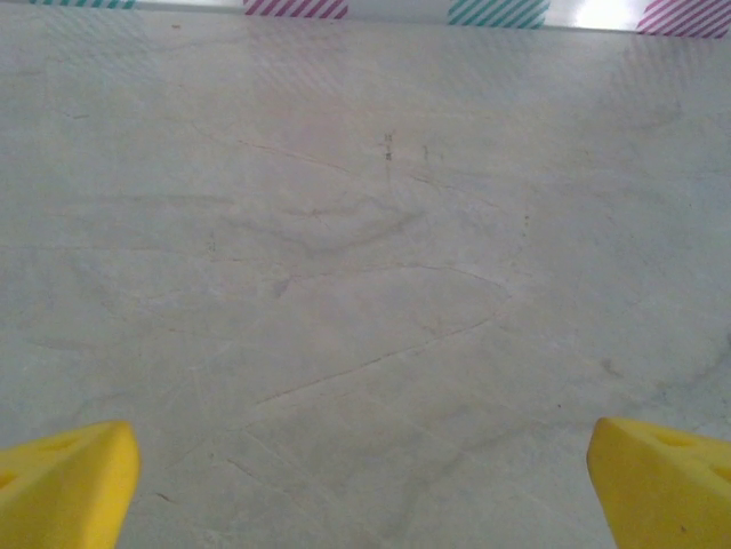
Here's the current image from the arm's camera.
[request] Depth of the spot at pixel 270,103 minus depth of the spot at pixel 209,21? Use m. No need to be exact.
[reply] -0.07 m
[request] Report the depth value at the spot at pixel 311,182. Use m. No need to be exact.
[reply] 0.24 m
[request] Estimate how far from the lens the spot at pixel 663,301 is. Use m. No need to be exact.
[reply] 0.21 m
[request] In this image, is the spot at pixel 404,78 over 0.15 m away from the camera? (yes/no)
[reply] yes
